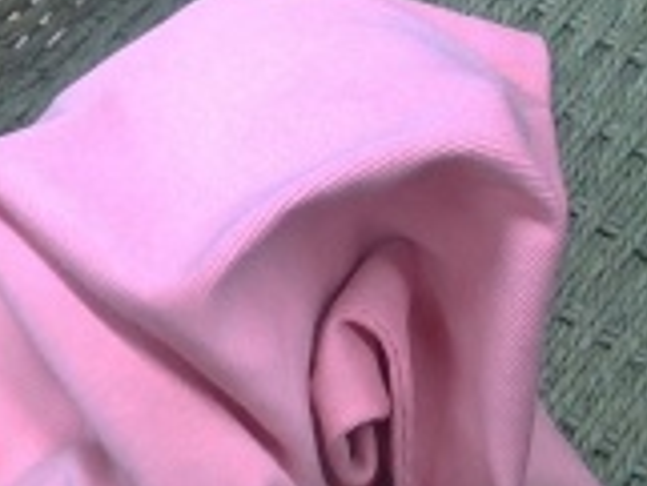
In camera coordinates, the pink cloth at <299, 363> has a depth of 12.4 cm.
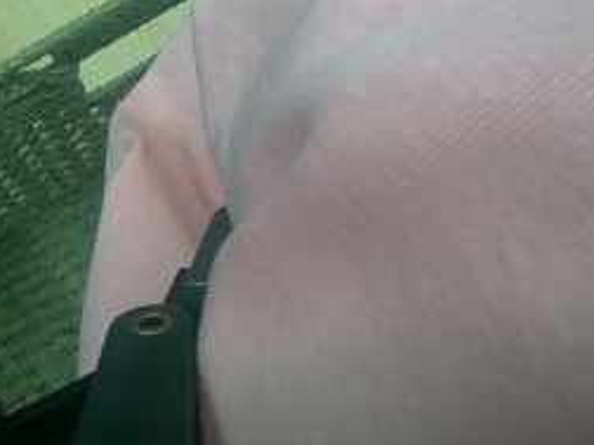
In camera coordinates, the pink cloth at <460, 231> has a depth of 6.1 cm.
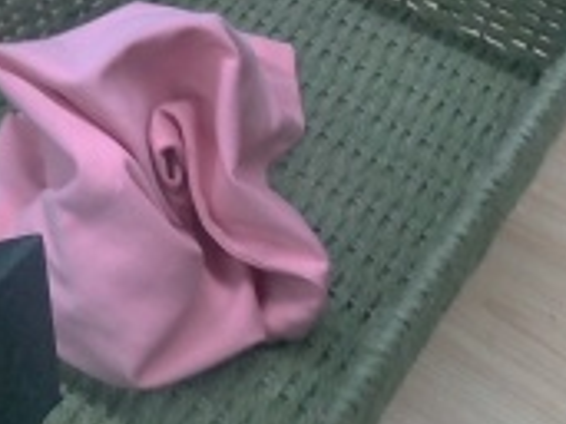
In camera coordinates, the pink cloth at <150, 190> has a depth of 25.1 cm.
